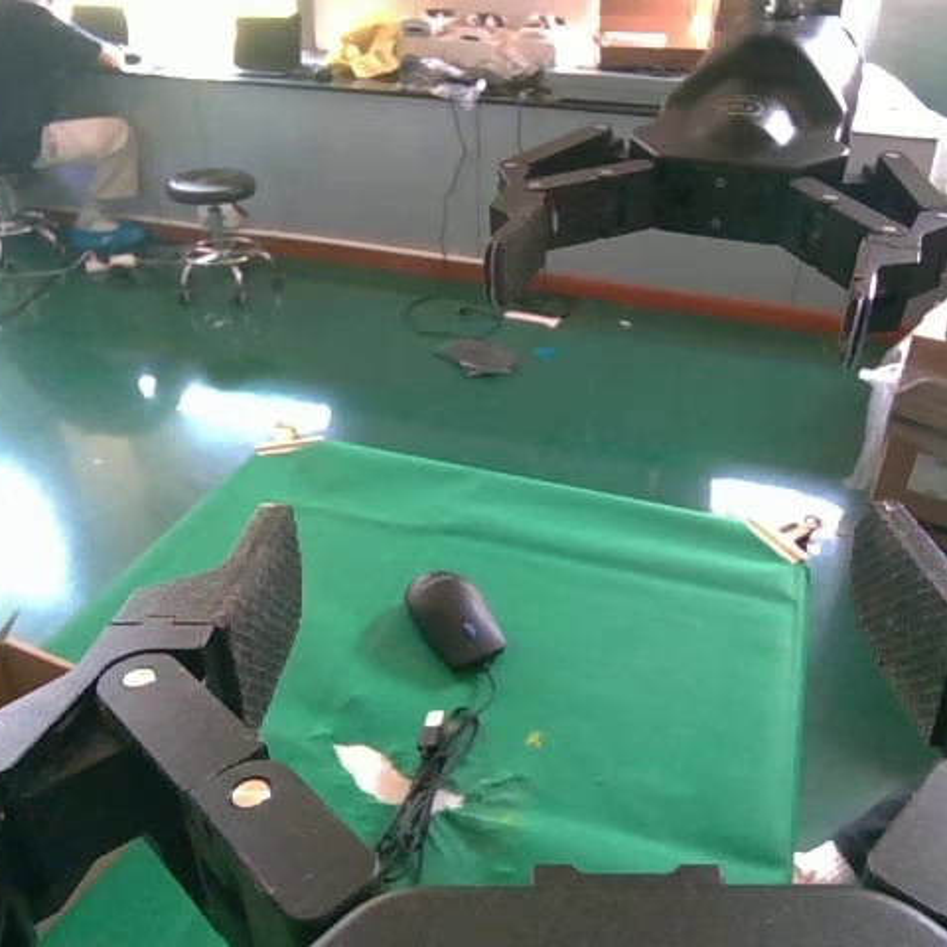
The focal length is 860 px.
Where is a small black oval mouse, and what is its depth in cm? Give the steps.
Location: (452, 618)
Edge pixels: (429, 573), (481, 668)
Size in the image = √((481 - 429)² + (668 - 573)²) = 108 px
Real size ≈ 9.3 cm
Depth = focal length · real size / size in the image = 860 · 9.3 / 108 = 74.1 cm
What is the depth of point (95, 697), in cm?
10.6
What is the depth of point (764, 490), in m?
2.329
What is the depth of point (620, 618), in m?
0.750
